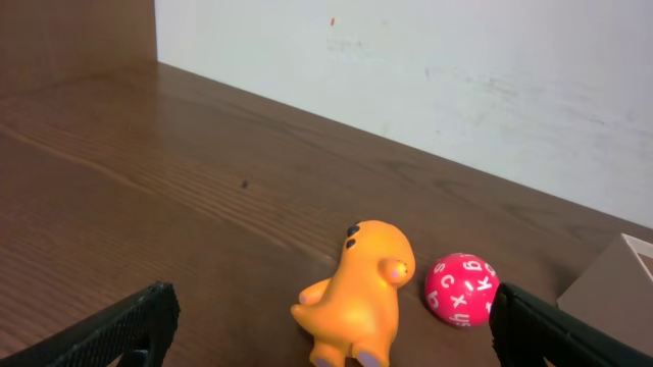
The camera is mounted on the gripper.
1. I wonder if pixel (223, 115) is further away from the camera than pixel (252, 273).
yep
2. What's the z-distance of pixel (592, 65) from the camera (centimeters)? Round it.
47
3. dist pixel (223, 115) to pixel (252, 273) (centimeters)? Round it.
33
4. Estimate the distance from the camera to pixel (549, 47). I need it in centimeters. Round it.
47
5. Camera distance of pixel (241, 132) (centimeters)? Round it.
52
6. For this image, determine the depth of pixel (508, 214). I need it in centimeters. Round it.
49
7. Can you tell how far pixel (579, 172) is from the camera (centimeters)? Round it.
55
